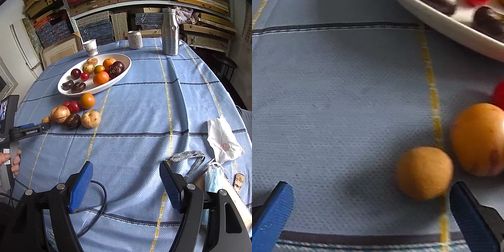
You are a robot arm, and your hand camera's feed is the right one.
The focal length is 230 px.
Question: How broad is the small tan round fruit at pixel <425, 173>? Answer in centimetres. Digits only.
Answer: 2.9

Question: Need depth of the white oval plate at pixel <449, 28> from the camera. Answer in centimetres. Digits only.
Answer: 13.9

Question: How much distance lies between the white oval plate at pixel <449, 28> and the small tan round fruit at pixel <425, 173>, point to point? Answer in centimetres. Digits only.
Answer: 9.8

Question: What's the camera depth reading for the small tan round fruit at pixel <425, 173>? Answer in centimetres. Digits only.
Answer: 10.3

